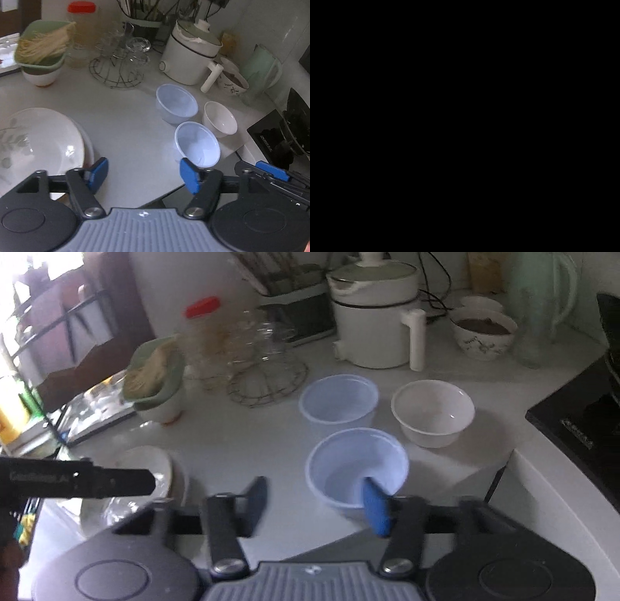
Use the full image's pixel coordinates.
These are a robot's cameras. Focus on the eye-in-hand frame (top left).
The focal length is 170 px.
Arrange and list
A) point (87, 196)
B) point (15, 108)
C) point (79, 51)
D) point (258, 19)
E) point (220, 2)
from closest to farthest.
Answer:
1. point (87, 196)
2. point (15, 108)
3. point (79, 51)
4. point (220, 2)
5. point (258, 19)

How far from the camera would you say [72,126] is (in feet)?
0.922

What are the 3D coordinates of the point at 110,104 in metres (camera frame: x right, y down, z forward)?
(-0.107, -0.053, 0.412)

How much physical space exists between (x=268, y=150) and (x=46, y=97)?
72.3 cm

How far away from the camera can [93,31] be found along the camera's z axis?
411 mm

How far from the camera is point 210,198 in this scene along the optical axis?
0.072 meters

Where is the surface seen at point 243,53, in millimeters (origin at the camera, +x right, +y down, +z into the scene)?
(591, -473, 970)

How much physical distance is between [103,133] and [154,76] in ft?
0.941

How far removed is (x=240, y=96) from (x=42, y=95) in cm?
74.0

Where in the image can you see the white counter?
(122, 119)

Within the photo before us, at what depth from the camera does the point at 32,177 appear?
7.8cm

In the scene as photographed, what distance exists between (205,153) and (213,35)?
0.386m

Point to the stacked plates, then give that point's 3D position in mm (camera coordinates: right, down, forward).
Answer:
[35, 144], at (-225, 37, 269)

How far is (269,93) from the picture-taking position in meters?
0.898

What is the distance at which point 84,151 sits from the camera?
261mm

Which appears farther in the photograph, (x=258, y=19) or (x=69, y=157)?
(x=258, y=19)

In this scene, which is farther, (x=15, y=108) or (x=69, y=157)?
(x=15, y=108)

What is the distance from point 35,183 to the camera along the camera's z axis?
3.06 inches

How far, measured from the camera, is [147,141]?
0.385 meters
